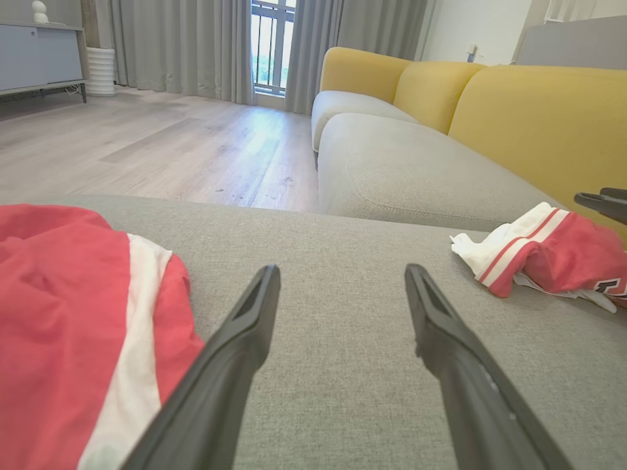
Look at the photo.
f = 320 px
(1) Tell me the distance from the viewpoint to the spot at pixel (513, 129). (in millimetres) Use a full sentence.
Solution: From where the picture was taken, the spot at pixel (513, 129) is about 1033 millimetres away.
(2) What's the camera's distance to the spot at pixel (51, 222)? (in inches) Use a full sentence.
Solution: The spot at pixel (51, 222) lies at roughly 10.7 inches from the camera.
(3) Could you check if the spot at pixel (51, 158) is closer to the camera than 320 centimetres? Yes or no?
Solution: yes
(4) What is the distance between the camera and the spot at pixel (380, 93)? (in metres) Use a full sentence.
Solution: The distance between the lens and the spot at pixel (380, 93) is 2.540 metres.
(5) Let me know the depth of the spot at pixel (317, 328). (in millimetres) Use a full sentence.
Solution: The camera sees the spot at pixel (317, 328) at a depth of 218 millimetres.
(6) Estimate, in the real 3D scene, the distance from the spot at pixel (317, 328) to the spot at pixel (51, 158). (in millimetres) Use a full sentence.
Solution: The segment joining the spot at pixel (317, 328) and the spot at pixel (51, 158) has a length of 1683 millimetres.
